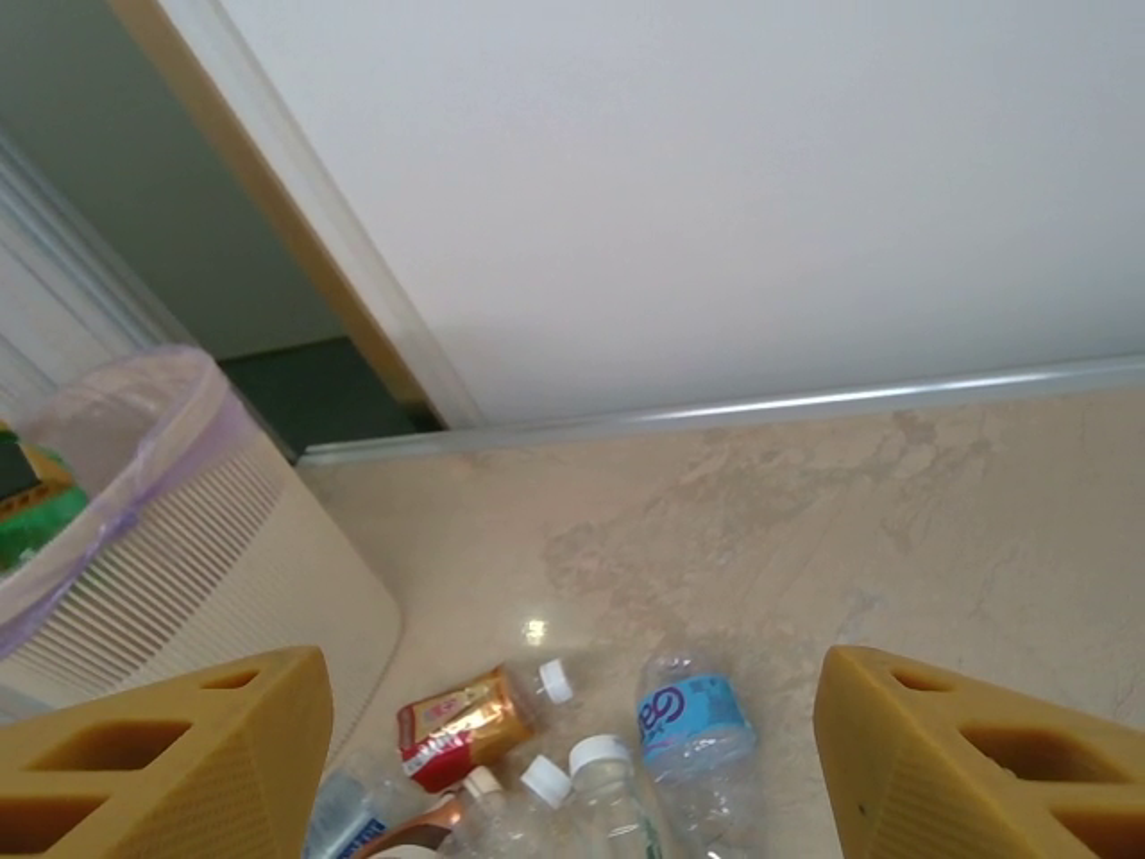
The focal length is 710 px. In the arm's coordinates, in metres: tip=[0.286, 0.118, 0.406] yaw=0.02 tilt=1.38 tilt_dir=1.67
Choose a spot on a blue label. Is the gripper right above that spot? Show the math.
Blue label: at (689, 713)
Where the gripper would land: below the image
Error right in the image ≈ -0.061 m
Error up in the image ≈ 0.180 m
Image right, in the arm's axes = (cos(yaw), sin(yaw)) = (cos(0.02), sin(0.02)) = (1.000, 0.020)
Image up, in the arm's axes = (-sin(yaw), cos(yaw)) = (-0.020, 1.000)
Move = error right * image right + error up * image up = -0.061 * (1.000, 0.020) + 0.180 * (-0.020, 1.000) = (-0.065, 0.179) m
New position = tip + move = (0.286, 0.118) + (-0.065, 0.179) = (0.221, 0.297) m
Length of the move = sqrt((-0.065)^2 + 0.179^2) = 0.190 m
Lined up (within 0.02 m)? 0.190 >= 0.02, so no
